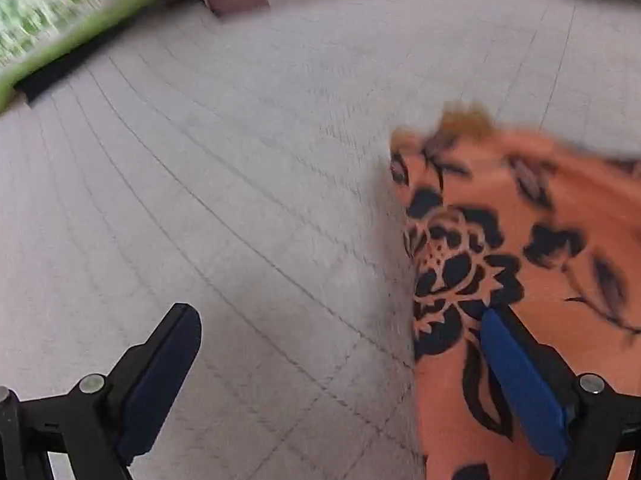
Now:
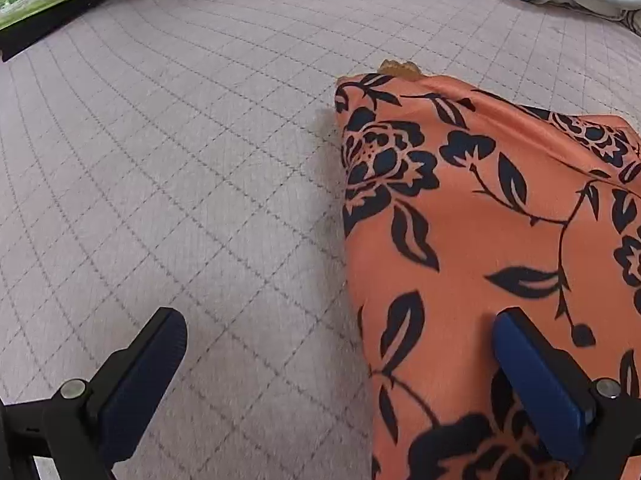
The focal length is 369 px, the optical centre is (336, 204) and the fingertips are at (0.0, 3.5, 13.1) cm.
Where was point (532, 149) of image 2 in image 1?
[627, 226]
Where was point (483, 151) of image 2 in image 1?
[576, 246]
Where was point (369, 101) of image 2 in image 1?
[434, 176]
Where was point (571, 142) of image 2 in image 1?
out of view
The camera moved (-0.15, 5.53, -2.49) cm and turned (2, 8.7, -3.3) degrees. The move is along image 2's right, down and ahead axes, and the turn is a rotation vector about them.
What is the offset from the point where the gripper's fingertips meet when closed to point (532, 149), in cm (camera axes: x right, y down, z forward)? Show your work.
Match in image 1: (627, 226)
Lens distortion: too large to triangulate
Depth by eye ≈ 18.1 cm
Right of the camera ≈ 10.8 cm
Down from the camera ≈ -3.0 cm
Offset = (right, down, depth) - fingertips = (10.8, -3.0, 18.1) - (0.0, 3.5, 13.1) = (10.8, -6.5, 5.0) cm
If I closed now, would that point be between the fingertips? no
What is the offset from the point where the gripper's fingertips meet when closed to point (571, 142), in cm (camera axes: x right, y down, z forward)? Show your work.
Match in image 1: out of view, so can't triangulate
Depth by eye ≈ 18.5 cm
Right of the camera ≈ 14.0 cm
Down from the camera ≈ -3.7 cm
Offset = (right, down, depth) - fingertips = (14.0, -3.7, 18.5) - (0.0, 3.5, 13.1) = (14.0, -7.2, 5.4) cm
If I closed now, would that point be between the fingertips? no
